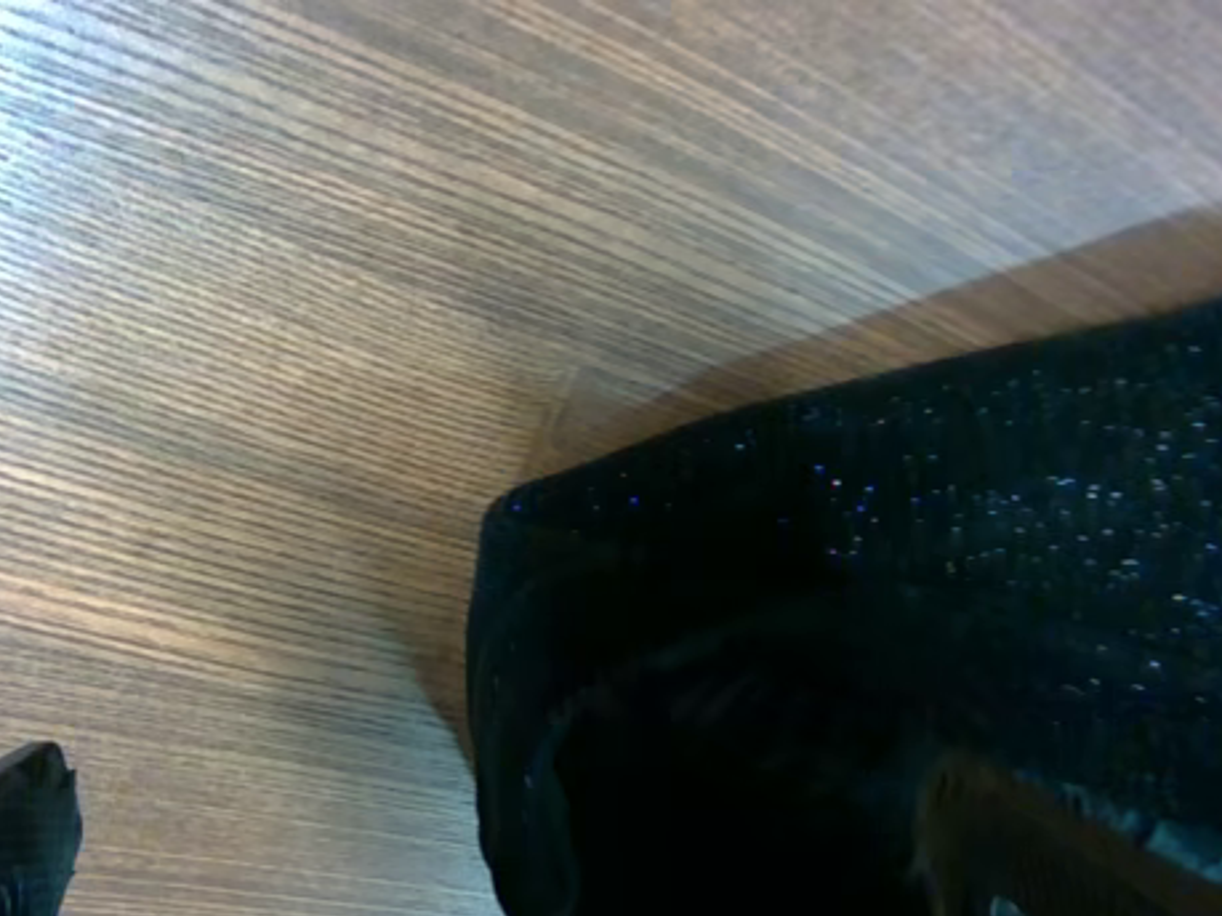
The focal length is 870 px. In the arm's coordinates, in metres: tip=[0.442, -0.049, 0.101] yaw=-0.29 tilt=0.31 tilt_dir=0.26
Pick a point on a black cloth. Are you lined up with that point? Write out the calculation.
Black cloth: pixel (994, 555)
Where the gripper would land: (369, 491)
Offset right in the picture: about 0.149 m
Offset up in the picture: about -0.018 m
Picture right, in the arm's axes = (cos(yaw), sin(yaw)) = (cos(-0.29), sin(-0.29)) = (0.958, -0.286)
Picture up, in the arm's axes = (-sin(yaw), cos(yaw)) = (0.286, 0.958)
Move = offset right * picture right + offset up * picture up = 0.149 * (0.958, -0.286) + (-0.018) * (0.286, 0.958) = (0.138, -0.060) m
Target = tip + move = (0.442, -0.049) + (0.138, -0.060) = (0.580, -0.109) m
Length of the move = sqrt(0.138^2 + (-0.060)^2) = 0.150 m
Lined up (within 0.02 m)? 0.150 >= 0.02, so no
